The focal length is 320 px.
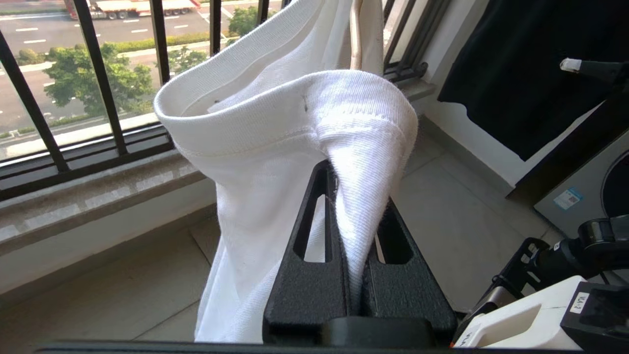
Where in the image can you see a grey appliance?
(590,191)

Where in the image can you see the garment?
(275, 147)

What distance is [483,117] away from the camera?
0.977 metres

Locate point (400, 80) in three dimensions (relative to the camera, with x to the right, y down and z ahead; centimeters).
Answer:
(40.5, -48.3, 151.9)

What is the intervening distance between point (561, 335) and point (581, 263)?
1.293 ft

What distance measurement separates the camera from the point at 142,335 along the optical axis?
85.9 centimetres

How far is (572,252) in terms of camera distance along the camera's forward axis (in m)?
0.655

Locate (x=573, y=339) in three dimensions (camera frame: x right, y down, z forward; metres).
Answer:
(0.282, 0.173, 0.347)

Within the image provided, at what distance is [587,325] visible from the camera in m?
0.343

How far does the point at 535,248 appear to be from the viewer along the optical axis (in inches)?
30.56

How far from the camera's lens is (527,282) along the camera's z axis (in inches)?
27.28

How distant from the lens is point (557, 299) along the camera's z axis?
16.20 inches

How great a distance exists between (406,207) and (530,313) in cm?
97.0

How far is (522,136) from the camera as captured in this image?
0.926 meters

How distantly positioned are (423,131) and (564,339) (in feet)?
5.233
